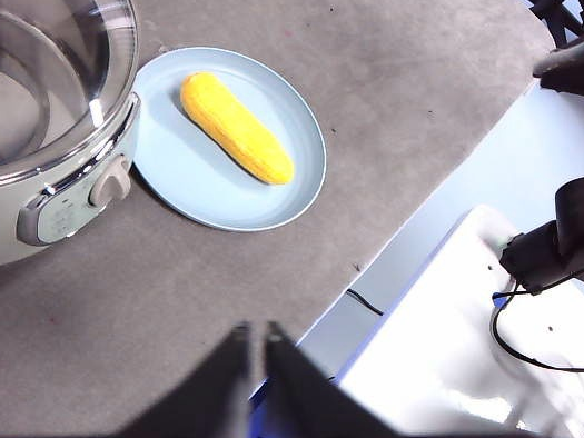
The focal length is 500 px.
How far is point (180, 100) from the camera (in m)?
0.490
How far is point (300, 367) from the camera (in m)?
0.103
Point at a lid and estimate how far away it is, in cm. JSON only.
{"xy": [16, 60], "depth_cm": 40.0}
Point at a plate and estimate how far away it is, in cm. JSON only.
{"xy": [186, 168], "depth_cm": 46.3}
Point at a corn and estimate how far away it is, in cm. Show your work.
Location: (210, 105)
Edge pixels: (185, 79), (287, 181)
Span in pixels = √((287 − 185)² + (181 − 79)²) = 144 px
Actual span ≈ 13.6 cm
Distance = focal length × actual span / span in pixels = 500 × 13.6 / 144 = 47.2 cm
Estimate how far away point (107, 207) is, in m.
0.426
